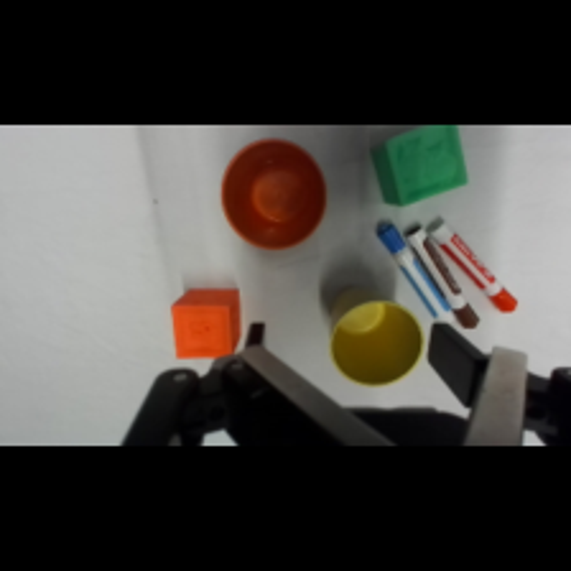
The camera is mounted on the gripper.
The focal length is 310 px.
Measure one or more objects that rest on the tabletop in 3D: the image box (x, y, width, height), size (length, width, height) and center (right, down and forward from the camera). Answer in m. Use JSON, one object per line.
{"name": "green cube", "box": [372, 125, 97, 81], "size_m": [0.062, 0.055, 0.051], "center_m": [0.114, -0.106, 0.275]}
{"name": "orange cube", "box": [171, 291, 69, 68], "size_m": [0.060, 0.059, 0.052], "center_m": [-0.077, 0.036, 0.320]}
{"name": "orange bowl", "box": [222, 140, 104, 110], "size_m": [0.081, 0.080, 0.071], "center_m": [-0.008, -0.079, 0.277]}
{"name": "yellow cup", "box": [331, 288, 95, 99], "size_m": [0.083, 0.075, 0.077], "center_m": [0.083, 0.042, 0.303]}

